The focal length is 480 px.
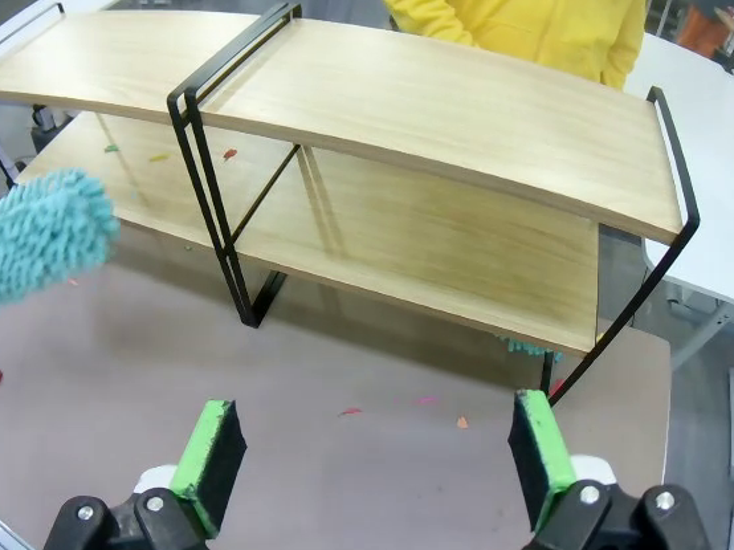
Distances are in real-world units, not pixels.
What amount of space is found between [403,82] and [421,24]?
0.658 feet

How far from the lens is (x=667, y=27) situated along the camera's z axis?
98.29 inches

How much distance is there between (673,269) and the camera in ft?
2.286

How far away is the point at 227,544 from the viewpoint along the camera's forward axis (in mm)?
469

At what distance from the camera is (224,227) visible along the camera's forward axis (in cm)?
47.4

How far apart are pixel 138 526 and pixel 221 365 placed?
0.545 metres

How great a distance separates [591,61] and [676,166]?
304 mm

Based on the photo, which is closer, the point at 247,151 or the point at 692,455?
the point at 247,151

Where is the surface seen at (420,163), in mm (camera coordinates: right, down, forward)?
(39, -80, 340)

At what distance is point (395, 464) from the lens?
0.534 meters

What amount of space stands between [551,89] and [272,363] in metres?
0.459

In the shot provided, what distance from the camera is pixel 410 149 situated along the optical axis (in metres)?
0.338

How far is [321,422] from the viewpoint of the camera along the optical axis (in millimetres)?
562

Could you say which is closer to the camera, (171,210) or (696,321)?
(171,210)

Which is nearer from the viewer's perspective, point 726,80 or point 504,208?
point 504,208

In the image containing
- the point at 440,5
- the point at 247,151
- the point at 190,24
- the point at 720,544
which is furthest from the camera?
the point at 720,544

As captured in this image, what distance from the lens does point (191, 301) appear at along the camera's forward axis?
2.154ft

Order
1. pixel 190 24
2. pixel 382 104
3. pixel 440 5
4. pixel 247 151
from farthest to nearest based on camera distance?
pixel 247 151 > pixel 440 5 > pixel 190 24 > pixel 382 104

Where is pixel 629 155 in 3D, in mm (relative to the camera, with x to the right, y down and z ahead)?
(219, -99, 350)

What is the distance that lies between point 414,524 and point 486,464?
4.45 inches

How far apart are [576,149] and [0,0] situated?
4.896 m

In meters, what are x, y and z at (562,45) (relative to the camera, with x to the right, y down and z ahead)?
(0.251, -0.294, 0.533)

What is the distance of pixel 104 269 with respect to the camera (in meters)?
0.686
